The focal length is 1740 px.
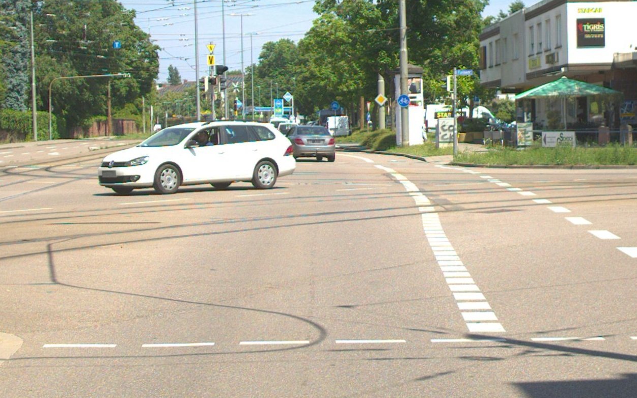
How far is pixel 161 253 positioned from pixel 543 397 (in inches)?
428

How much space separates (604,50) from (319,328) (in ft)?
213

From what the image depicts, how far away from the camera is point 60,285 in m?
16.2

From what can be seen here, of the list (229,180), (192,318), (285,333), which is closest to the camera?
(285,333)

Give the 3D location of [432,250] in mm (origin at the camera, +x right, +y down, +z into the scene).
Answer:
(1319, 590, 20289)

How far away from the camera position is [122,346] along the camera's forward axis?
1209 centimetres

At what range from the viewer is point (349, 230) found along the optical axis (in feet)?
77.7

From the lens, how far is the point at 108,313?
14.0 m

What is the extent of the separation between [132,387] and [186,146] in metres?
25.8

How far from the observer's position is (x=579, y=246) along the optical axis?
20.3 metres

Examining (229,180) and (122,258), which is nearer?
(122,258)

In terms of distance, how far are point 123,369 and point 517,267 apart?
7591 millimetres

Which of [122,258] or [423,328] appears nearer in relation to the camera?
[423,328]

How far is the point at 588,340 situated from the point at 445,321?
57.0 inches

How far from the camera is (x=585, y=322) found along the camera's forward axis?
13.0 m

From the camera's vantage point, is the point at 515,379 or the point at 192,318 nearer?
the point at 515,379

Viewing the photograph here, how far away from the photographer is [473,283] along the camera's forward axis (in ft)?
52.5

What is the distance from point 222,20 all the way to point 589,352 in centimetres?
5489

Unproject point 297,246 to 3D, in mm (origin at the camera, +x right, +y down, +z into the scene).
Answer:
(-257, 561, 20950)

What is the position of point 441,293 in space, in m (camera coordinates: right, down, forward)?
(1.07, 0.81, 15.16)

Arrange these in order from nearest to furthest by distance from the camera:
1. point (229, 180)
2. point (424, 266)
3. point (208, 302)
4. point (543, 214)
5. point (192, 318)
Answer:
point (192, 318) < point (208, 302) < point (424, 266) < point (543, 214) < point (229, 180)

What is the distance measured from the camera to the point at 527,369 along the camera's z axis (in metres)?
10.7

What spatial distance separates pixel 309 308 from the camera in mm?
14230
